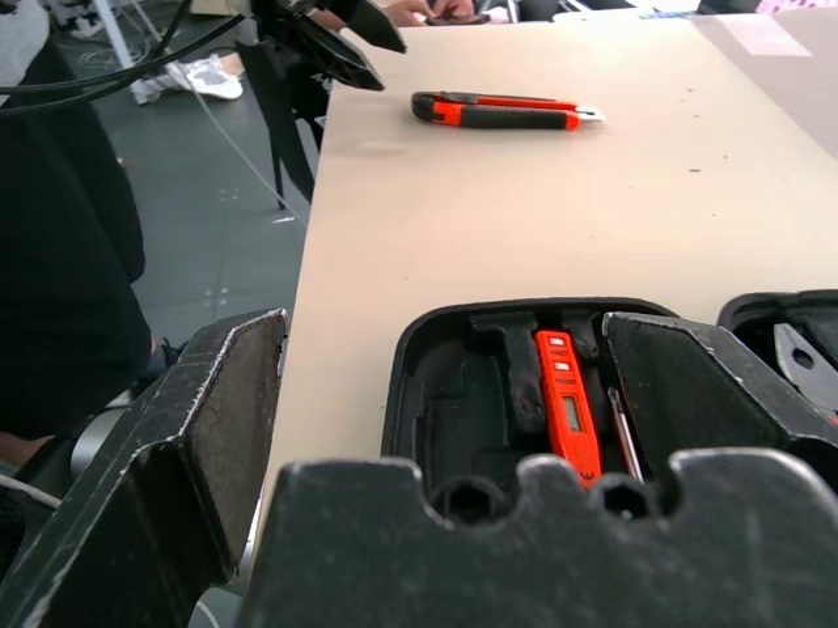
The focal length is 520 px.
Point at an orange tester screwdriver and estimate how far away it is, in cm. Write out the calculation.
Pixel: (574, 441)
Opposite edges: (546, 413), (589, 404)
Apparent size = sqrt((589 - 546)**2 + (413 - 404)**2) = 44 px
Actual size ~ 1.9 cm
Distance from the camera = focal length * actual size / apparent size = 520 * 1.9 / 44 = 22.5 cm
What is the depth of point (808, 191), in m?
0.349
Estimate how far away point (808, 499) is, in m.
0.047
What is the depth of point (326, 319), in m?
0.295
